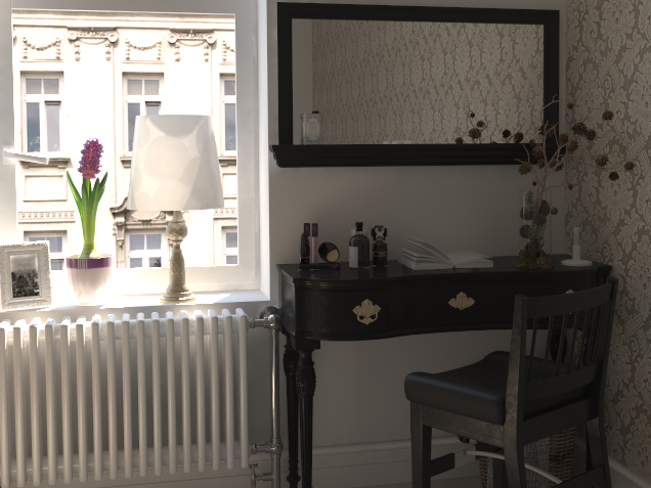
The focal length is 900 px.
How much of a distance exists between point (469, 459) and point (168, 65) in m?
1.73

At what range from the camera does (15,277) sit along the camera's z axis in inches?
121

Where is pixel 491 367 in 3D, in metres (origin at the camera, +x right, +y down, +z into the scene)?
(0.50, 0.37, 2.72)

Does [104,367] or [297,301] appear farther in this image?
[104,367]

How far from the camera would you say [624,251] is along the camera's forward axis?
9.79 feet

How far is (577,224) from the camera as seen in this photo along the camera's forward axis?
3300 millimetres

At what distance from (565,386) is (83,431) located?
153 cm

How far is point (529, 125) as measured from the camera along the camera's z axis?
131 inches

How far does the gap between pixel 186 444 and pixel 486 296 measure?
1101 mm

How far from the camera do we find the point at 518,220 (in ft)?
10.3

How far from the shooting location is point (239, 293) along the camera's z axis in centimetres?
337

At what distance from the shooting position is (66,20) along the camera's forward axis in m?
3.20

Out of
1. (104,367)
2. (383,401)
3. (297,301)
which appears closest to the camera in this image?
(297,301)

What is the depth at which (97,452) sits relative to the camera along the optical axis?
297 centimetres

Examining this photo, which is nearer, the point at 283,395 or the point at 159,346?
the point at 159,346

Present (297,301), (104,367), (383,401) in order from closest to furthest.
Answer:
(297,301) < (104,367) < (383,401)

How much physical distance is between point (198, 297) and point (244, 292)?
0.19 m

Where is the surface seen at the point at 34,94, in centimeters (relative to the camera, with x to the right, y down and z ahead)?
(-103, -53, 321)

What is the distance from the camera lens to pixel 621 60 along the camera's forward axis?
9.67ft

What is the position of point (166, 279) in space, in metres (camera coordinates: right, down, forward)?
(-0.59, 0.13, 3.36)

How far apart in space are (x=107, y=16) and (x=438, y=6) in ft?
3.91

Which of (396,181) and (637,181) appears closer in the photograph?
(637,181)

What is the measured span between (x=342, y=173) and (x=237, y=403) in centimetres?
88
